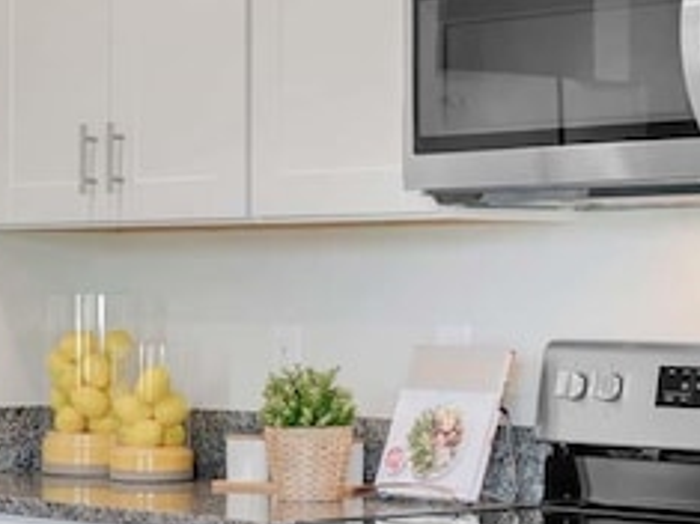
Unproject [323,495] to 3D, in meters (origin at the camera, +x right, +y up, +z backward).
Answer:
(-0.04, -0.39, -4.07)

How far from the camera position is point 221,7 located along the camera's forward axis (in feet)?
13.9

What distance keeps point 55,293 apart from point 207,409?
47 centimetres

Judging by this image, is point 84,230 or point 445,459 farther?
point 84,230

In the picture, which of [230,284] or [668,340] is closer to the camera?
[668,340]

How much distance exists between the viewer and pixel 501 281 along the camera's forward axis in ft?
13.8

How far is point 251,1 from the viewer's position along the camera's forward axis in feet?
13.7

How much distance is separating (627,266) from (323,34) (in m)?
0.63

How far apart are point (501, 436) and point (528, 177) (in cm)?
63

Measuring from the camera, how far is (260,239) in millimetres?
4640

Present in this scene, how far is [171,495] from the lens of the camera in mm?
4221

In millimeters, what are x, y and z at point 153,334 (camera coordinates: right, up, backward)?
(-376, -140, -4668)

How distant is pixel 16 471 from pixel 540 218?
1.33m

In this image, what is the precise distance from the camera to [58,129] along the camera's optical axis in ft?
15.0

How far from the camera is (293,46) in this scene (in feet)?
13.5

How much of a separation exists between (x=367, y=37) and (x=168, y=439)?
935mm

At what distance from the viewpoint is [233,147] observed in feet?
13.9

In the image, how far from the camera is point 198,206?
429 centimetres

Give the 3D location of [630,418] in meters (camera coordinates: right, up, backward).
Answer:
(0.44, -0.25, -3.92)

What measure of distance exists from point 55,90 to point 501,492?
3.83 feet
